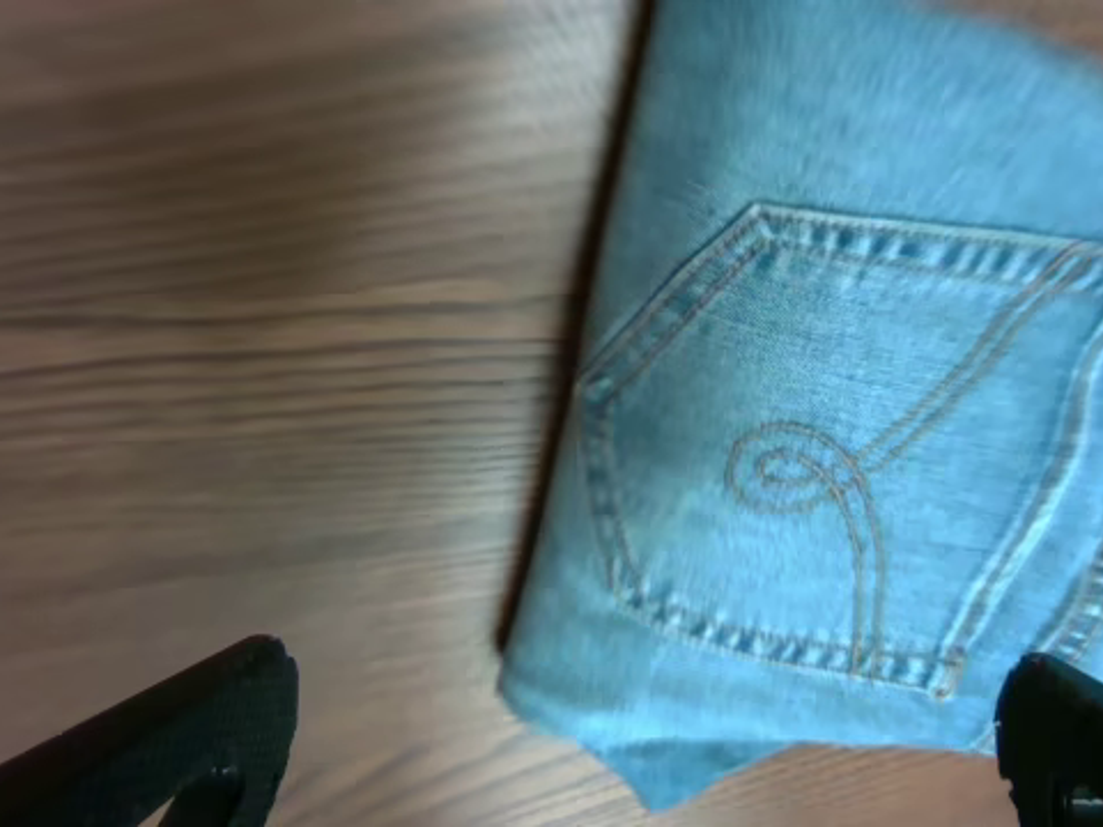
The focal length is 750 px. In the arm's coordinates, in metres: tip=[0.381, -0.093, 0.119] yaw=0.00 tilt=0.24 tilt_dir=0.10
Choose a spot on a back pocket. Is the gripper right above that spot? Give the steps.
Back pocket: pixel (837, 391)
Where the gripper would land: (541, 342)
Offset right in the picture ≈ 0.068 m
Offset up in the picture ≈ -0.001 m
Picture right, in the arm's axes = (cos(yaw), sin(yaw)) = (cos(0.00), sin(0.00)) = (1.000, 0.000)
Picture up, in the arm's axes = (-sin(yaw), cos(yaw)) = (0.000, 1.000)
Move = offset right × picture right + offset up × picture up = 0.068 × (1.000, 0.000) + (-0.001) × (0.000, 1.000) = (0.068, -0.001) m
New position = tip + move = (0.381, -0.093) + (0.068, -0.001) = (0.449, -0.094) m
Length of the move = √(0.068² + (-0.001)²) = 0.068 m
Lined up (within 0.02 m)? 0.068 ≥ 0.02, so no
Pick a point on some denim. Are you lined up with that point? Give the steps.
Denim: pixel (980, 389)
Where the gripper would land: (541, 342)
Offset right in the picture ≈ 0.110 m
Offset up in the picture ≈ -0.004 m
Picture right, in the arm's axes = (cos(yaw), sin(yaw)) = (cos(0.00), sin(0.00)) = (1.000, 0.000)
Picture up, in the arm's axes = (-sin(yaw), cos(yaw)) = (0.000, 1.000)
Move = offset right × picture right + offset up × picture up = 0.110 × (1.000, 0.000) + (-0.004) × (0.000, 1.000) = (0.110, -0.004) m
New position = tip + move = (0.381, -0.093) + (0.110, -0.004) = (0.491, -0.097) m
Length of the move = √(0.110² + (-0.004)²) = 0.110 m
Lined up (within 0.02 m)? 0.110 ≥ 0.02, so no
